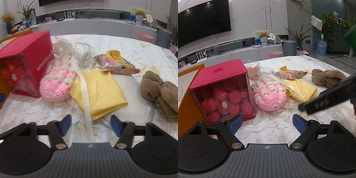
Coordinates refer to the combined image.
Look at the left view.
Tell me if the folded yellow cloth at x=99, y=93 is nearer to the camera than 0.069 m. Return a boolean. False
So how far away from us is the foil snack packet at x=117, y=63 in this picture? Around 0.21 m
I need to know: is the point at x=67, y=6 nearer the camera than the white ribbon at x=84, y=90 is? Return a boolean. False
Report the depth difference of the point at x=36, y=23 with respect to the point at x=88, y=52. Around 1.36 m
From where the camera stands, is the point at x=133, y=26 or the point at x=55, y=17 closer? The point at x=133, y=26
The point at x=132, y=21 is how far from the camera? Around 1.36 m
